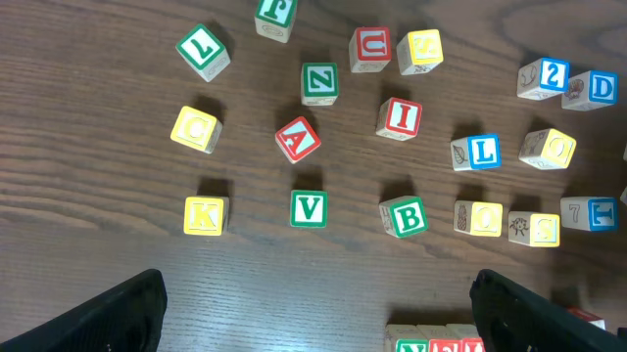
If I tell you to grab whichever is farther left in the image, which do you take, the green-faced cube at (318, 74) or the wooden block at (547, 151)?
The green-faced cube.
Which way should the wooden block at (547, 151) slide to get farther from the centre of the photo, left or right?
Right.
